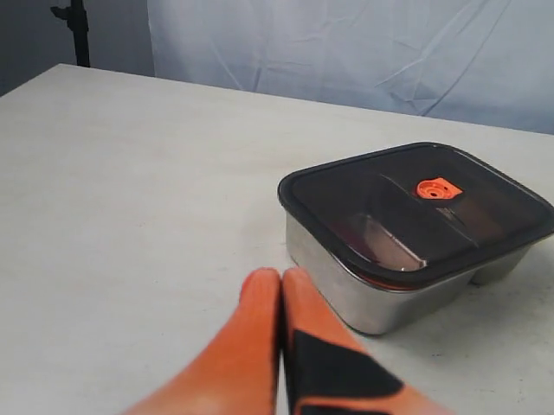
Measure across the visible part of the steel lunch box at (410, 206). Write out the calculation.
Physical size ≈ 14.5 cm
Opposite edges: (383, 150), (454, 297)
Size in the image = √((454 - 383)² + (297 - 150)²) = 163 px
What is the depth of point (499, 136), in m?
0.632
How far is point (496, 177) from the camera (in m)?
0.389
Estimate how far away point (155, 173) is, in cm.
46.5
